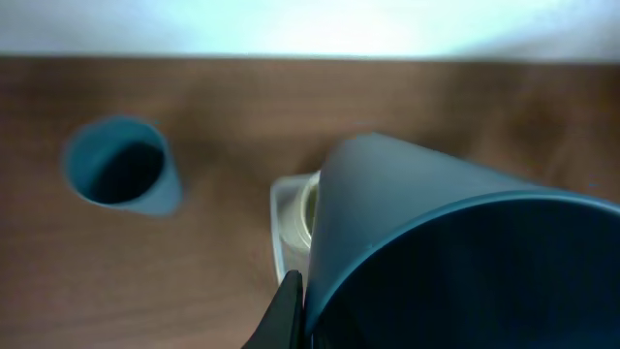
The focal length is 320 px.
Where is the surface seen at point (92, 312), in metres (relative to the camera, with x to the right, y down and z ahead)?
(-0.285, 0.179, 0.406)

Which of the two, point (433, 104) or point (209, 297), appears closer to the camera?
point (209, 297)

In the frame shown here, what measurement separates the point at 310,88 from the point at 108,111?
1.059ft

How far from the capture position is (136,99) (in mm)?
486

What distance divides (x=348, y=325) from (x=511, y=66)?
2.666 feet

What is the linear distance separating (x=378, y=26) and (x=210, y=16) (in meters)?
0.267

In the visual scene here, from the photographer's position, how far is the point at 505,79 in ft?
2.221

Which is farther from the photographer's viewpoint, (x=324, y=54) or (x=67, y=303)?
(x=324, y=54)

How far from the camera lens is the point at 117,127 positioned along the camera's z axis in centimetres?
32.3

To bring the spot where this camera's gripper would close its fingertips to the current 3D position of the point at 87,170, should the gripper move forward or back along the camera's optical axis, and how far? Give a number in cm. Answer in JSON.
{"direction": "forward", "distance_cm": 23.0}

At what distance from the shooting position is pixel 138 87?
0.491 metres

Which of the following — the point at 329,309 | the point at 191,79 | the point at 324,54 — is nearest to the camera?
the point at 329,309

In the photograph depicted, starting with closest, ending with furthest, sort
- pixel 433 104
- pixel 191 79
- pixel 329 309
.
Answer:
pixel 329 309
pixel 191 79
pixel 433 104

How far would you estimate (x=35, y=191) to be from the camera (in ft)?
1.394

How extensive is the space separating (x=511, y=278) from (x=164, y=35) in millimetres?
521

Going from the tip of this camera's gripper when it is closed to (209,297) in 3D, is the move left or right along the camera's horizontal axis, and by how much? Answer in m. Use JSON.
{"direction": "left", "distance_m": 0.142}

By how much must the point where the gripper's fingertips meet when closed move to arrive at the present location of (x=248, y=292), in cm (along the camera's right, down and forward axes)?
(-9.0, 13.6, 35.9)

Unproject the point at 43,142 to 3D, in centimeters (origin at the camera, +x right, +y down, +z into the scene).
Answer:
(-38.1, -4.6, 44.2)

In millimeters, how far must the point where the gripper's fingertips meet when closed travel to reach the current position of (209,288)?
398

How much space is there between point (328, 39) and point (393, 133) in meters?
0.201

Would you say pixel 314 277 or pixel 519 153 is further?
pixel 519 153

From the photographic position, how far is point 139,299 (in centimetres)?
42.1

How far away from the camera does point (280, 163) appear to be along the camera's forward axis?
513 mm

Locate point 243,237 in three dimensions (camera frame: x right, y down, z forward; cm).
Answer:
(-10.1, 9.3, 47.2)

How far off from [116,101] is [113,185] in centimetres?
16.9

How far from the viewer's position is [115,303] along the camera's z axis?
16.29 inches

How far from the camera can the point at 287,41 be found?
0.525 metres
